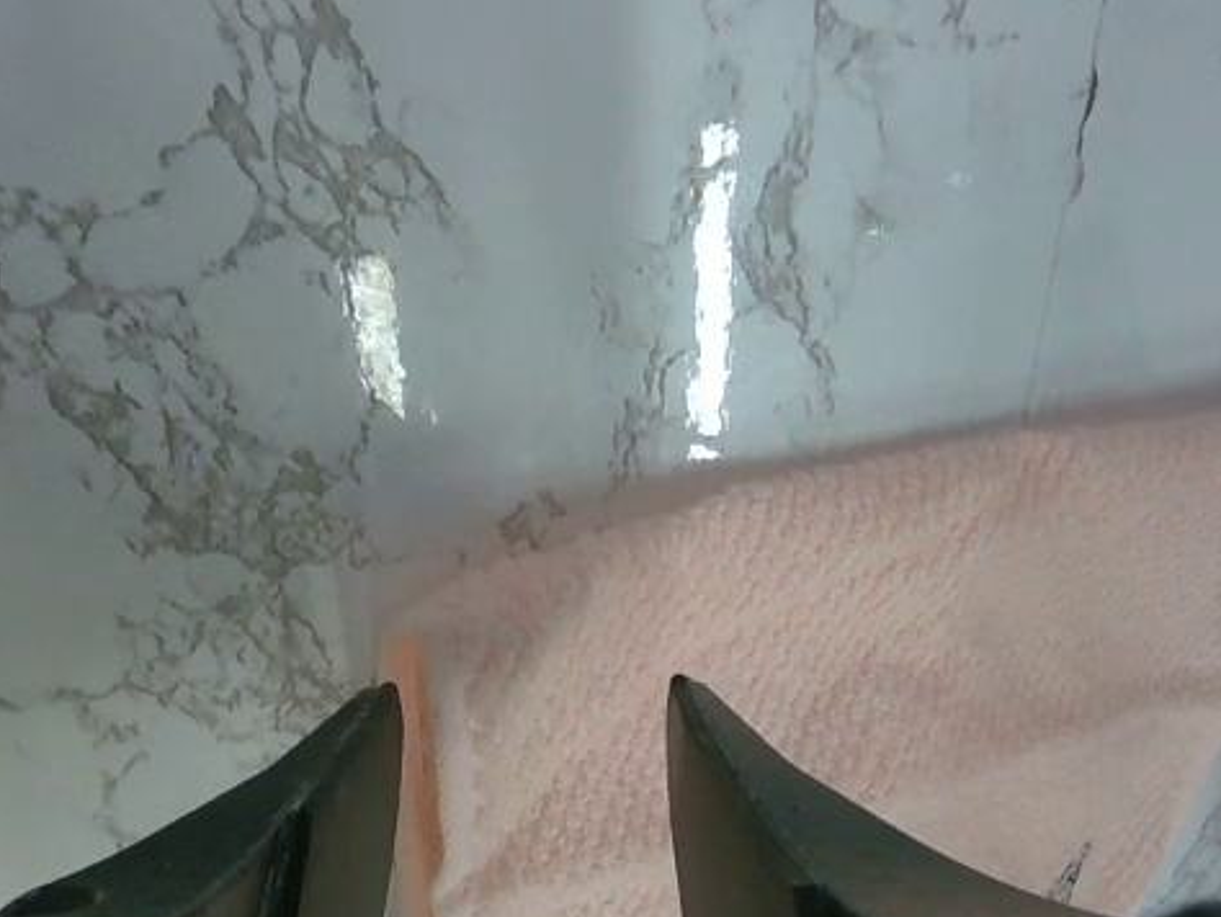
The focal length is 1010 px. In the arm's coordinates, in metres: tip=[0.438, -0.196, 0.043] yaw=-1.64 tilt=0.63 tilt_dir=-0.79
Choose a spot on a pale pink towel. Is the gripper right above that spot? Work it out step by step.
Pale pink towel: pixel (1008, 637)
Going straight down, the gripper lands at: (486, 657)
Gap right in the image ≈ 0.136 m
Gap up in the image ≈ -0.032 m
Image right, in the arm's axes = (cos(yaw), sin(yaw)) = (cos(-1.64), sin(-1.64)) = (-0.069, -0.998)
Image up, in the arm's axes = (-sin(yaw), cos(yaw)) = (0.998, -0.069)
Move = gap right × image right + gap up × image up = 0.136 × (-0.069, -0.998) + (-0.032) × (0.998, -0.069) = (-0.041, -0.134) m
Target = tip + move = (0.438, -0.196) + (-0.041, -0.134) = (0.397, -0.330) m
Length of the move = √((-0.041)² + (-0.134)²) = 0.140 m
Lined up (within 0.02 m)? 0.140 ≥ 0.02, so no
